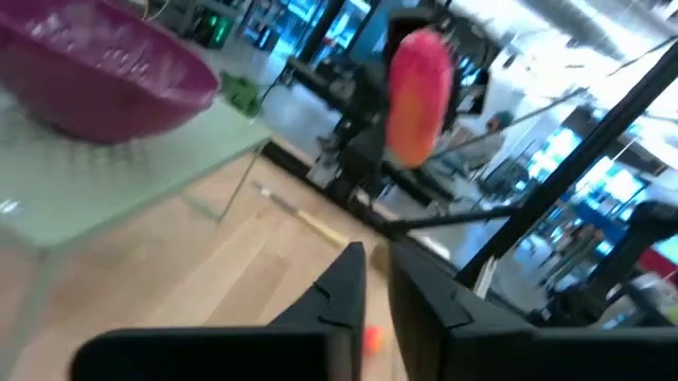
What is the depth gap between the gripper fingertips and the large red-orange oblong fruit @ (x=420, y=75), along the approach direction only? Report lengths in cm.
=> 20.7 centimetres.
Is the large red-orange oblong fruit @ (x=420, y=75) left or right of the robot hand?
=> Right.
